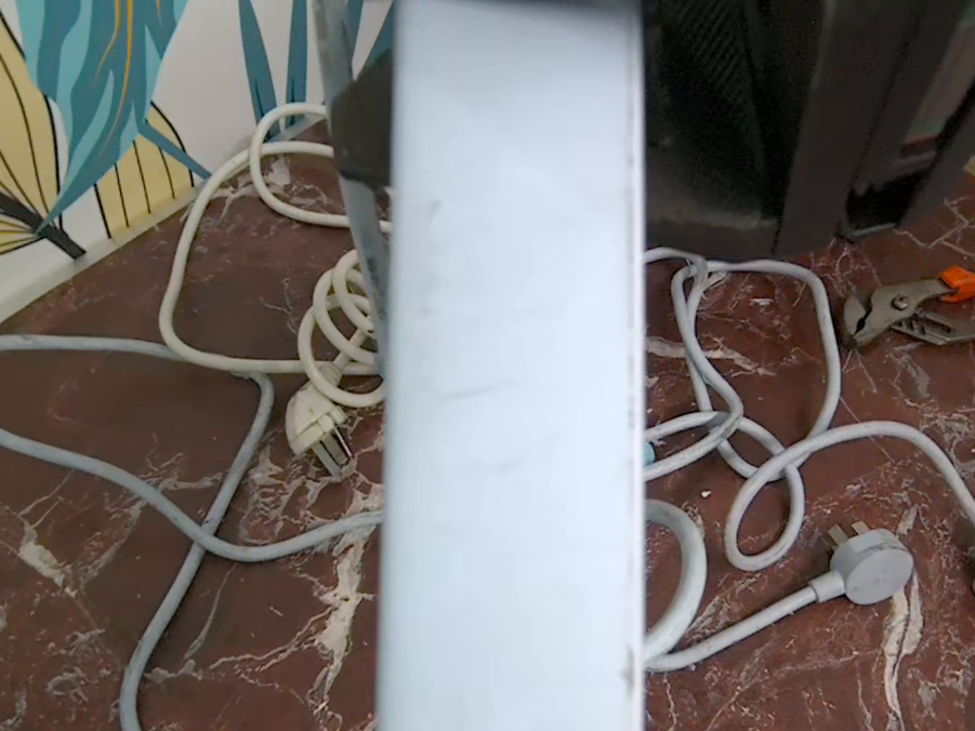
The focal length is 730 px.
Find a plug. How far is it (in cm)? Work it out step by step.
Position in the image: (314, 420)
Opposite edges: (287, 405), (352, 458)
Size in pixels = √((352 − 287)² + (458 − 405)²) = 84 px
Physical size ≈ 4.7 cm
Distance = focal length × physical size / size in pixels = 730 × 4.7 / 84 = 40.8 cm
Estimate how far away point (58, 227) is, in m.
0.506
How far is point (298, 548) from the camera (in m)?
0.391
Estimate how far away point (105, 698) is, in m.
0.353
